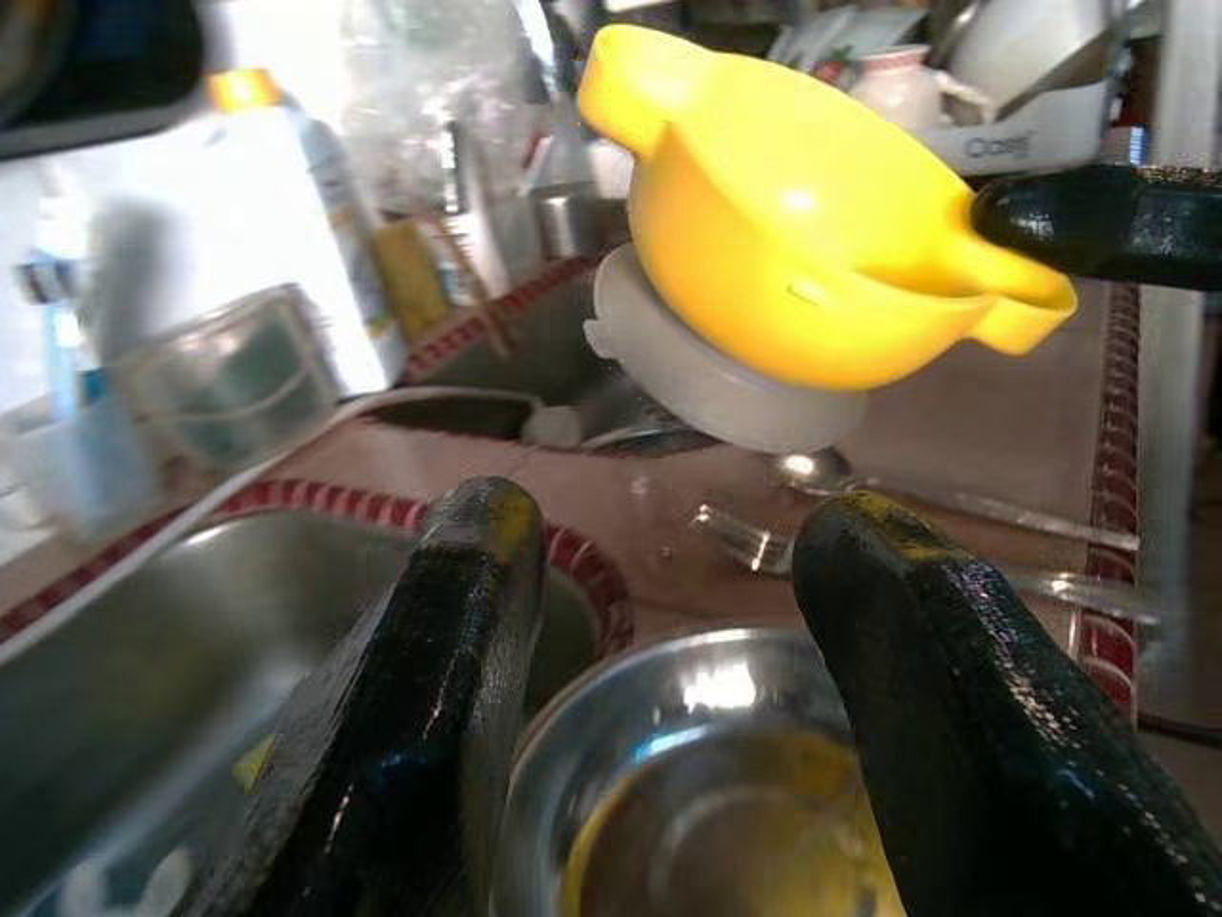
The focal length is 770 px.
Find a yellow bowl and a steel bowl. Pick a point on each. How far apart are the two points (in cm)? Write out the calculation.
Yellow bowl: pixel (875, 291), depth ≈ 16.6 cm
Steel bowl: pixel (684, 778), depth ≈ 23.9 cm
Difference in the image plane ≈ 14.0 cm
Depth difference = 23.9 - 16.6 = 7.3 cm
Distance = √(difference in the image plane² + depth difference²) = √(14.0² + 7.3²) = 15.8 cm
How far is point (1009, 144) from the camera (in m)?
0.617
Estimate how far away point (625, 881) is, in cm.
22.0
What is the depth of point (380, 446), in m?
0.512
